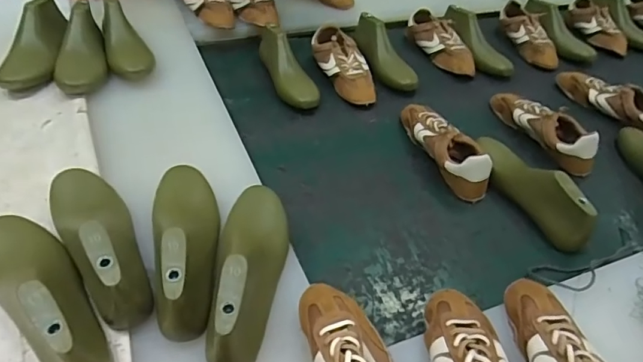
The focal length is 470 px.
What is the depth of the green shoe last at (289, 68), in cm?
102.0
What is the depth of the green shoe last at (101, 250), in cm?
58.4
